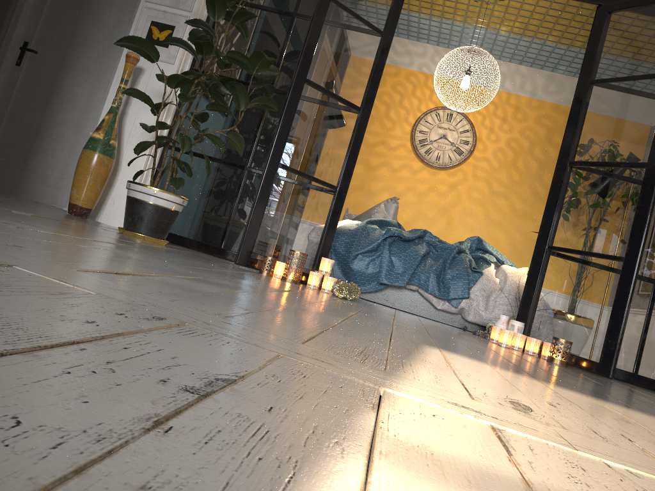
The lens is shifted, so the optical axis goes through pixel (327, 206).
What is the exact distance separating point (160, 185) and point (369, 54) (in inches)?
66.6

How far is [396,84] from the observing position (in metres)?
6.59

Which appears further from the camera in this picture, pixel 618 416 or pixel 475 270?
pixel 475 270

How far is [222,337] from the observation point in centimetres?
86

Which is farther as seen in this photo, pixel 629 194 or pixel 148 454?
pixel 629 194

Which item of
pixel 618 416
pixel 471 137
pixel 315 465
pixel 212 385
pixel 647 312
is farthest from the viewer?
pixel 471 137

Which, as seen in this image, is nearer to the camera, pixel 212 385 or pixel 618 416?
pixel 212 385

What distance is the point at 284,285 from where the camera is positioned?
280cm

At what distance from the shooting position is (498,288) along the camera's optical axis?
13.1ft

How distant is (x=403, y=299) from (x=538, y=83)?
3577 mm

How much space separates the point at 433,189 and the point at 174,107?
3336mm

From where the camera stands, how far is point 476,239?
181 inches

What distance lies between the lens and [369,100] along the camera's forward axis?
3811 mm

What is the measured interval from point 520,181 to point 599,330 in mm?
3326

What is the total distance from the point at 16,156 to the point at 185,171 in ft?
6.04

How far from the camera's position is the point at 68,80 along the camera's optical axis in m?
4.40

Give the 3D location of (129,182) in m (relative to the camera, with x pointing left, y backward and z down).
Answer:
(1.10, -3.16, -0.14)

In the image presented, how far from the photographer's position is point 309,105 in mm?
3539

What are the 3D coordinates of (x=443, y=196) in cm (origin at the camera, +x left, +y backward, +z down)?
(-130, -634, -11)

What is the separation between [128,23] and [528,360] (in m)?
3.72

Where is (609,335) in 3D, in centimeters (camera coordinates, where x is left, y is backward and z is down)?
(-153, -307, 70)

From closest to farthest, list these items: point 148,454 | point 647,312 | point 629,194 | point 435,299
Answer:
1. point 148,454
2. point 629,194
3. point 647,312
4. point 435,299

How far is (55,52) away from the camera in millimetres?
4455
